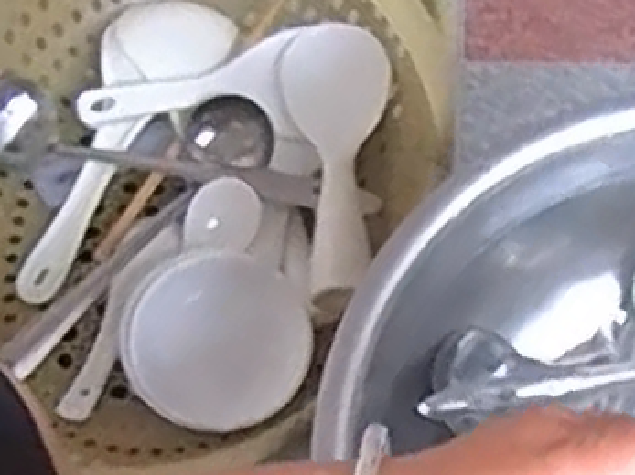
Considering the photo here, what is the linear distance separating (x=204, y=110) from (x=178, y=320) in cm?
14.6

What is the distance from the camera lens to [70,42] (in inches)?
31.49

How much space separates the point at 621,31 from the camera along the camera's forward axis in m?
0.967

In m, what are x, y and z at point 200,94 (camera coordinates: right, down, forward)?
(-0.072, -0.089, 0.751)

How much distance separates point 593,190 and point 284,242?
0.665 feet

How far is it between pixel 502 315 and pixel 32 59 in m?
0.359

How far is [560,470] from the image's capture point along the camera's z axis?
12.09 inches

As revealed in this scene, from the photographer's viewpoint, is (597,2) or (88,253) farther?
(597,2)

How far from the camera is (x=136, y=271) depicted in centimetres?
68.3

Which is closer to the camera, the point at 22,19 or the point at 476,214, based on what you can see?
the point at 476,214

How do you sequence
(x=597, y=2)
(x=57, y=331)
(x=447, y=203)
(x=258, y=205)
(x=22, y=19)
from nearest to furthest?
(x=447, y=203) → (x=57, y=331) → (x=258, y=205) → (x=22, y=19) → (x=597, y=2)

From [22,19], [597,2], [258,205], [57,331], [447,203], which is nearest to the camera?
[447,203]

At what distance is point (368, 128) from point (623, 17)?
1.154 feet

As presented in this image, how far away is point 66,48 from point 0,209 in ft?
0.400

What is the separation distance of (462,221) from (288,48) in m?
0.231

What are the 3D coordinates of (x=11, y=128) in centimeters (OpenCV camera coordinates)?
(-18.1, -6.5, 73.2)

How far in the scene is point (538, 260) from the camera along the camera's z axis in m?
0.609

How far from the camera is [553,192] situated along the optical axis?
58.8 cm

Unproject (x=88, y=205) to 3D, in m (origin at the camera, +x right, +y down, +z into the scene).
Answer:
(-0.138, -0.019, 0.743)

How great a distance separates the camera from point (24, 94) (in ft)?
2.456

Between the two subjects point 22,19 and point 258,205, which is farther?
point 22,19

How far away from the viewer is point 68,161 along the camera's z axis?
2.494 feet

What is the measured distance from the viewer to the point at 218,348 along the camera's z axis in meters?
0.670
